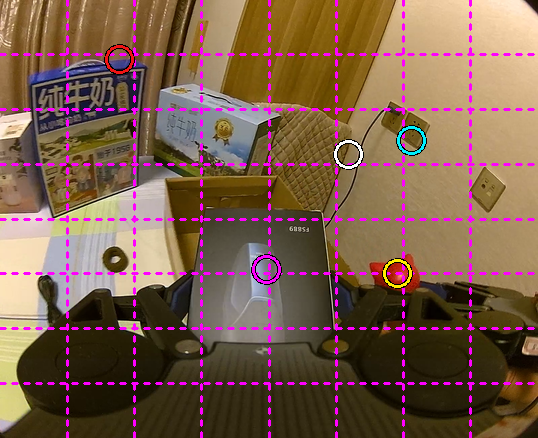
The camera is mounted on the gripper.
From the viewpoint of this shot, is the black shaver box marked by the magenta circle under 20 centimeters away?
yes
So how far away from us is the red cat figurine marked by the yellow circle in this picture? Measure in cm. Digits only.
19.7
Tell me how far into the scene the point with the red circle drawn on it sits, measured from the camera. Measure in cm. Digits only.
98.0
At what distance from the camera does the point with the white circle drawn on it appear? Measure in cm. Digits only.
88.4
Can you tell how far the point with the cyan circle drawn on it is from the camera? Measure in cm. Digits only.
64.8
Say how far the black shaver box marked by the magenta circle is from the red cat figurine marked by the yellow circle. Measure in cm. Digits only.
13.7
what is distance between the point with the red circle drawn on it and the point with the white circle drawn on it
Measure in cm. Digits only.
122.6
